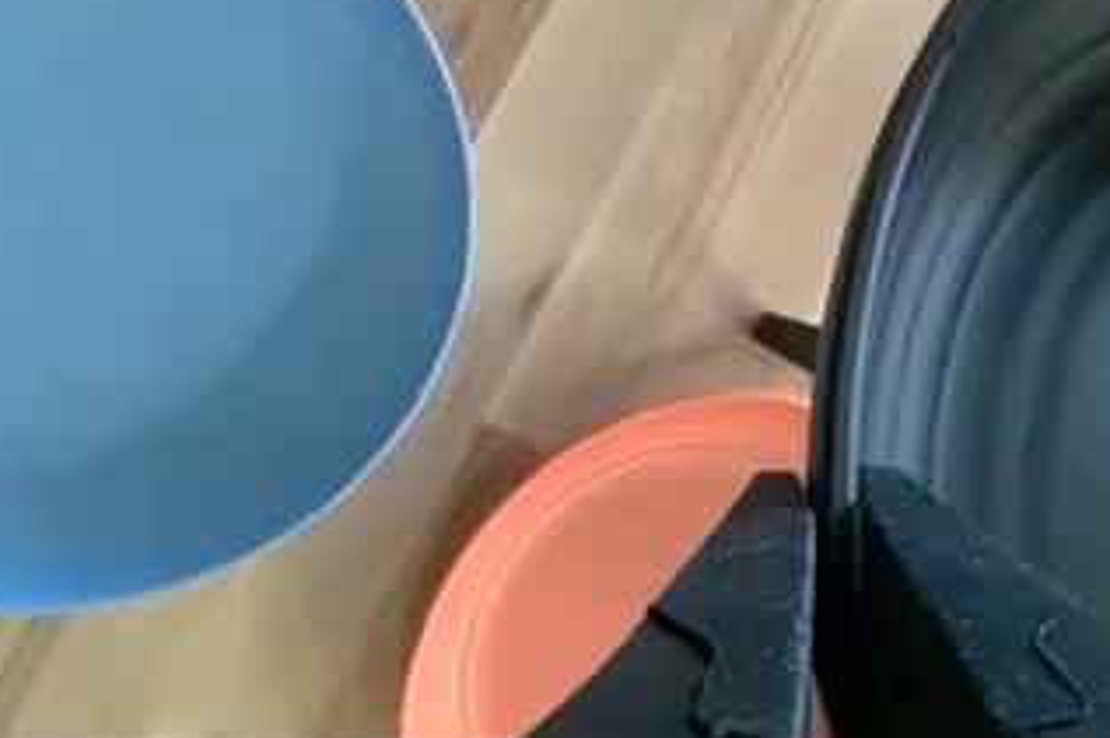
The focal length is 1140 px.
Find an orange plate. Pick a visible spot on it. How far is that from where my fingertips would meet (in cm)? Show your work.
Where the fingertips would meet: at (835, 520), depth ≈ 10.9 cm
Orange plate: at (576, 554), depth ≈ 37.2 cm
Ahead = object depth - fingertip depth = 37.2 - 10.9 = 26.3 cm
Right of the fingertips ≈ -5.9 cm
Down from the fingertips ≈ 5.6 cm
Distance = √(ahead² + right² + down²) = √(26.3² + (-5.9)² + 5.6²) = 27.5 cm
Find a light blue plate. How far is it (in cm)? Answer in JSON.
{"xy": [29, 148], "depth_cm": 28.5}
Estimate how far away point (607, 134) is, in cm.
35.8
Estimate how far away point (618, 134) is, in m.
0.360
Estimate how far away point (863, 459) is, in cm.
12.1
